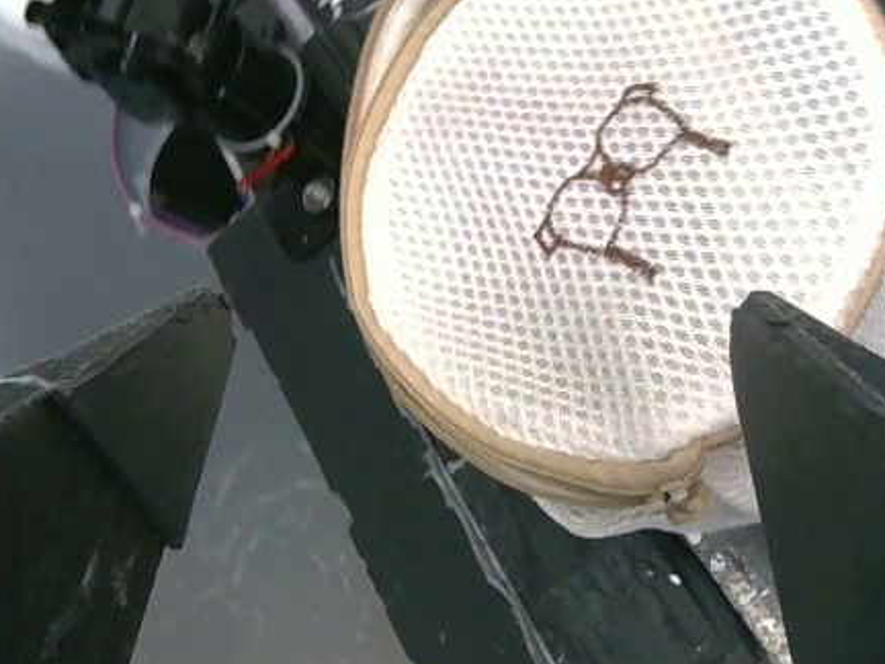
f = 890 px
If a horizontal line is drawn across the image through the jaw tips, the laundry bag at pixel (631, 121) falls above it.
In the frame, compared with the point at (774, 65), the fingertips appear lower.
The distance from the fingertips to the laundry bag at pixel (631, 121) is 11.2 centimetres.
